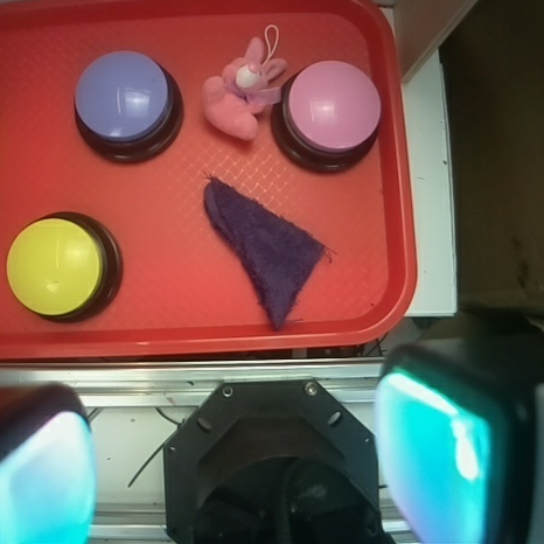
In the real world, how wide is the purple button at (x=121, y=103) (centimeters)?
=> 7 cm.
